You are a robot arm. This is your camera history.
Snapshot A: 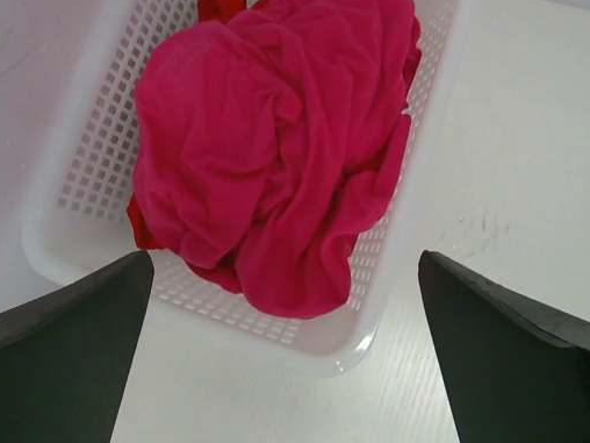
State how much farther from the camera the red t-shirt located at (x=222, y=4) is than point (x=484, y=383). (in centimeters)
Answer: 30
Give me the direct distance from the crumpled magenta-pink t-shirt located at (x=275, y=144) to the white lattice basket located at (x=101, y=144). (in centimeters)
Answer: 15
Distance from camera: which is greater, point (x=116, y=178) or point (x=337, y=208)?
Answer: point (x=116, y=178)
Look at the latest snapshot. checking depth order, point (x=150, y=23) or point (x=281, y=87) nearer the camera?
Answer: point (x=281, y=87)
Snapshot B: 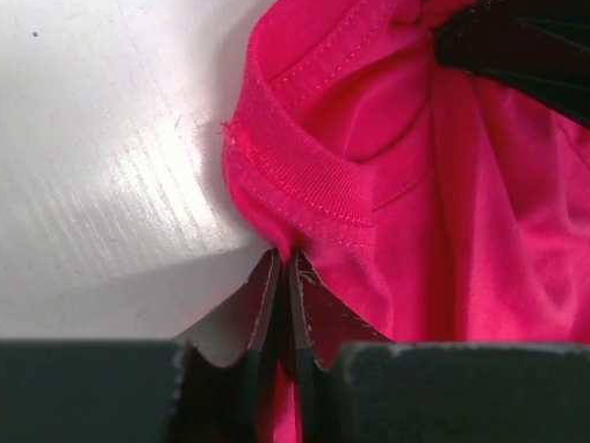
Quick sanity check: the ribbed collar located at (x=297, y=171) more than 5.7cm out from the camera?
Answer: Yes.
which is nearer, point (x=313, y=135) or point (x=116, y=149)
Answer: point (x=116, y=149)
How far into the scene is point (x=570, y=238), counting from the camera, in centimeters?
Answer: 19
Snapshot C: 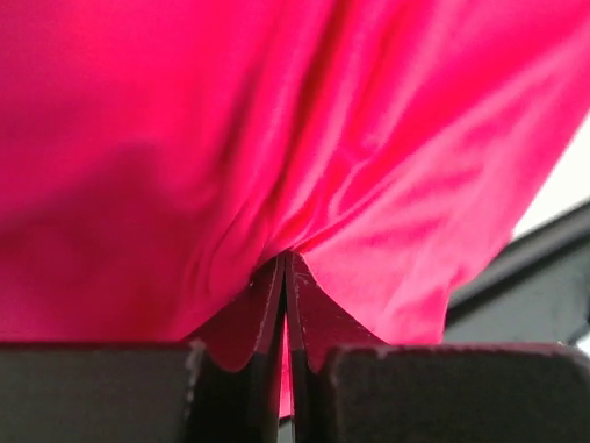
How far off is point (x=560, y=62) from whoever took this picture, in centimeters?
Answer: 17
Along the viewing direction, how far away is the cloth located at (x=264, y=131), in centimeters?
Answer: 12
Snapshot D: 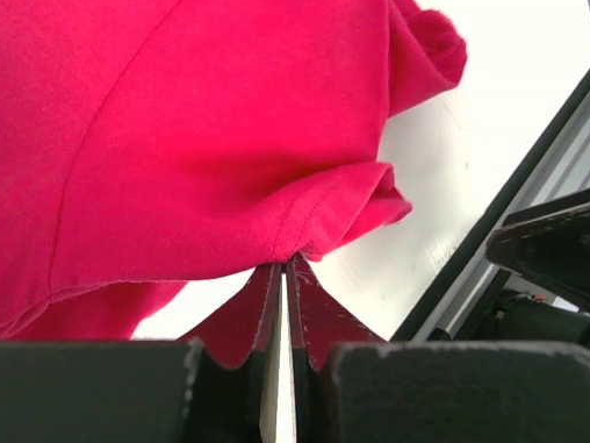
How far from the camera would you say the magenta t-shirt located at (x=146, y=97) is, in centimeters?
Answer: 16
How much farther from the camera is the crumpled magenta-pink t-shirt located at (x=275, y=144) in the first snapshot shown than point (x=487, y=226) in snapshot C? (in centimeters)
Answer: 13
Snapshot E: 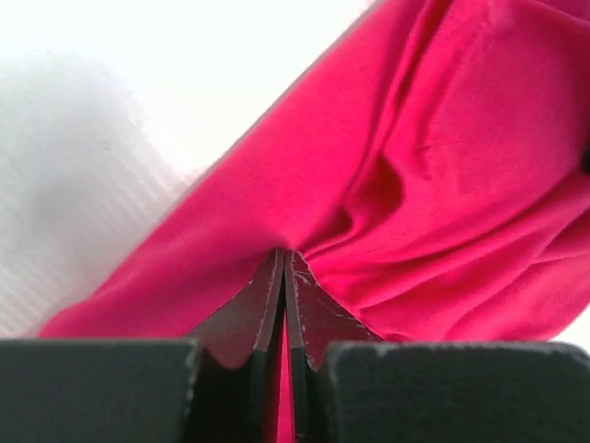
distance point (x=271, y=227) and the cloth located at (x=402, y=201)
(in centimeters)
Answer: 5
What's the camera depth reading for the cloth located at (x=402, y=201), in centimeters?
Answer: 16
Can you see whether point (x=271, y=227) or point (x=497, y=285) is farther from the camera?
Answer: point (x=497, y=285)
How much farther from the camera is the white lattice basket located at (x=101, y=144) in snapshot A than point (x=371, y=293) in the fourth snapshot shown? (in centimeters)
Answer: 10
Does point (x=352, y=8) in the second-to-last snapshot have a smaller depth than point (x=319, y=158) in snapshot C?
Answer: No.
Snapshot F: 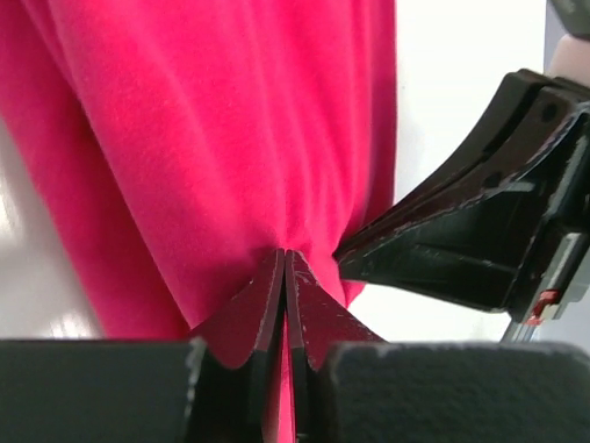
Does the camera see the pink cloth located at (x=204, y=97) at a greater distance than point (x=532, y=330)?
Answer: No.
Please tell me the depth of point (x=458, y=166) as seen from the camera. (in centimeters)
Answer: 21
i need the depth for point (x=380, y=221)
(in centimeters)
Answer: 22
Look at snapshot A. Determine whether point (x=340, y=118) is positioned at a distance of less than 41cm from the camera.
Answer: Yes.
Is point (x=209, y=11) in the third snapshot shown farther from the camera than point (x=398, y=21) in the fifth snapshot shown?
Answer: No.
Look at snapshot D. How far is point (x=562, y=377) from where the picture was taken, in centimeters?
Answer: 3
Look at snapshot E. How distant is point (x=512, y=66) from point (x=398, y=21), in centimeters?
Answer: 5
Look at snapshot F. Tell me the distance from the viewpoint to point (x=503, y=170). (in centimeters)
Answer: 19
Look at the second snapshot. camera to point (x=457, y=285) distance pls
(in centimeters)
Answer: 17
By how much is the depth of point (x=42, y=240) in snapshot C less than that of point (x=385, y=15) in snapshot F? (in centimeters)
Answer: 13
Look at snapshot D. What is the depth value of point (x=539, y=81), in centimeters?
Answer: 34
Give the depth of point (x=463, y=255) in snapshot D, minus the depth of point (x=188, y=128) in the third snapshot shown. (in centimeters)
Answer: 21
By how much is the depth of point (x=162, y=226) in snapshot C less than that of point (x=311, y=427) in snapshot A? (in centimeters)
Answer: 27
